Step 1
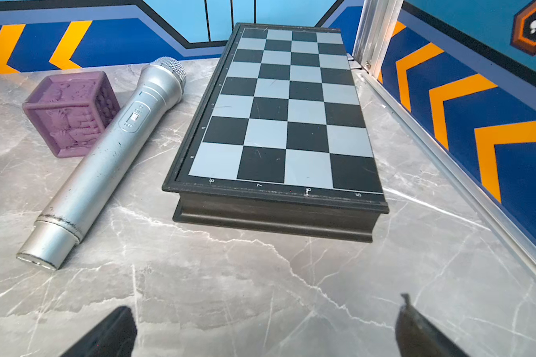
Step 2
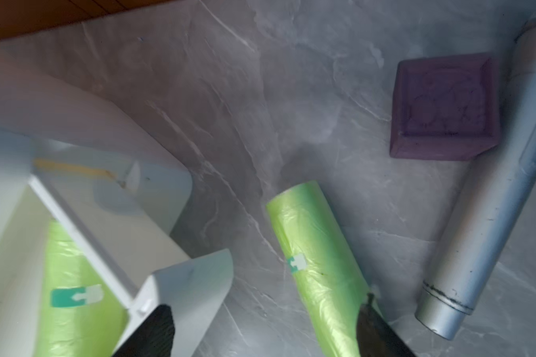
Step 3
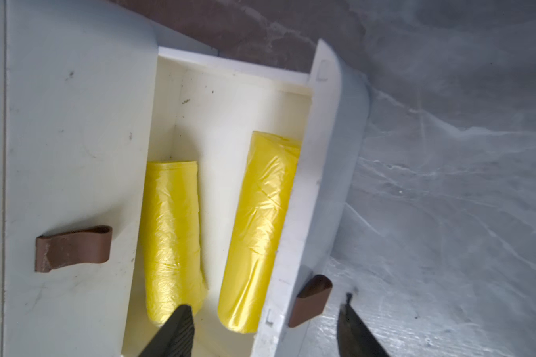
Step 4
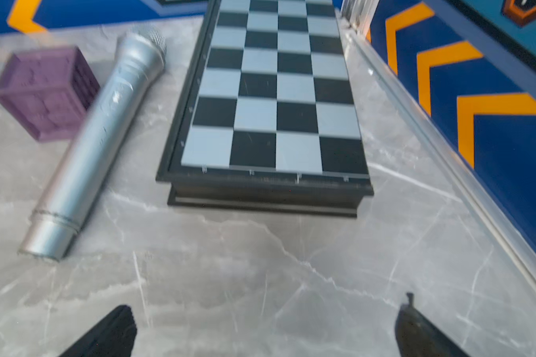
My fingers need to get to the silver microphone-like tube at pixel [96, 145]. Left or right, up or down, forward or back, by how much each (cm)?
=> You'd move 13.6 cm to the left, 0.8 cm up and 13.6 cm forward.
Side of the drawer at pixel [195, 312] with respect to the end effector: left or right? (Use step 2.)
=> Should be left.
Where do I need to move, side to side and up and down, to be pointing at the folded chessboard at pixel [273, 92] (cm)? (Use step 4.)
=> Needs 0.7 cm to the right and 3.8 cm up to point at the folded chessboard at pixel [273, 92].
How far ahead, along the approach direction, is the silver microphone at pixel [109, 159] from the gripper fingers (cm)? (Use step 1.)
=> Around 13.8 cm to go.
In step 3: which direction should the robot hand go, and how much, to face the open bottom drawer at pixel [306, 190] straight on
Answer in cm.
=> Move the gripper 1.9 cm to the right and 2.5 cm up.
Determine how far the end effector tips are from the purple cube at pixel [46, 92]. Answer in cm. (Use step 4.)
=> 24.3 cm in a straight line.
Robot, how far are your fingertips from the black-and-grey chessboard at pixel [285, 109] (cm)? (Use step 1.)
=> 19.2 cm away.
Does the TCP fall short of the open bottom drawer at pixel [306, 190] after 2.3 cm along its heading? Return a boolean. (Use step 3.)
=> True
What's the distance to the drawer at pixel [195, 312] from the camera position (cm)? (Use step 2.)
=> 15.7 cm from the camera.
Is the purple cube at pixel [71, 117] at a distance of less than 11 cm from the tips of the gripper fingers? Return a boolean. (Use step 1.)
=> False
